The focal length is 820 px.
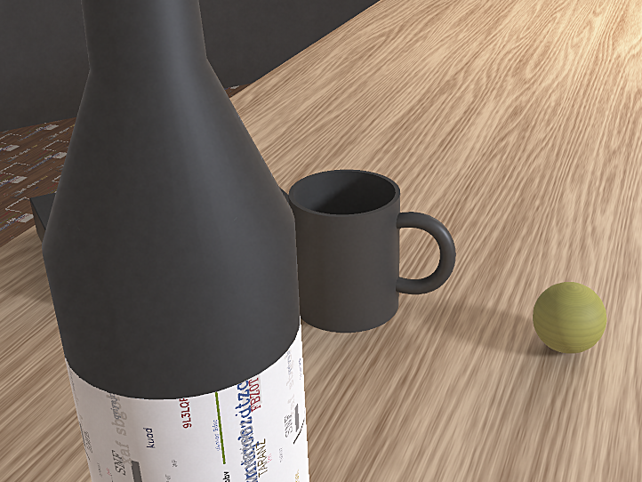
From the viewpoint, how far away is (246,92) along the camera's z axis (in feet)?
3.144

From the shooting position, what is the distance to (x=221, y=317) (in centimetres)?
22.9

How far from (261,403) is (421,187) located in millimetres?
483

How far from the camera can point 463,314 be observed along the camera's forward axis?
53.8 centimetres

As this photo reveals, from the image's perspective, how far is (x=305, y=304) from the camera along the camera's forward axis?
0.529 meters

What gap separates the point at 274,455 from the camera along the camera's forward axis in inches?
10.42

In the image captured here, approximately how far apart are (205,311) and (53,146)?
273.3 centimetres

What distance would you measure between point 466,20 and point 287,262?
1.059m

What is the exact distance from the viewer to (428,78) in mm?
982

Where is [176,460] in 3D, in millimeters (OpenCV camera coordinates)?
(-43, 66, 248)

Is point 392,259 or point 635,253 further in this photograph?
point 635,253

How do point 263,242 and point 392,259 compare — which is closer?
point 263,242

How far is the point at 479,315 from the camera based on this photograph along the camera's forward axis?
536 millimetres

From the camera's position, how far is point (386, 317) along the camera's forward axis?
0.531m

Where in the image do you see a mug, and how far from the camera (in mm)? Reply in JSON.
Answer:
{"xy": [357, 249], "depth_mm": 496}

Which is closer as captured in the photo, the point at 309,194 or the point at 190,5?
the point at 190,5

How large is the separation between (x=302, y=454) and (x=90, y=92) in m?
0.142

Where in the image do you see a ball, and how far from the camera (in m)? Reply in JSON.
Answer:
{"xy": [569, 317], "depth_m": 0.472}

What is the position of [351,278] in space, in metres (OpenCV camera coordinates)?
(0.019, 0.023, 0.505)
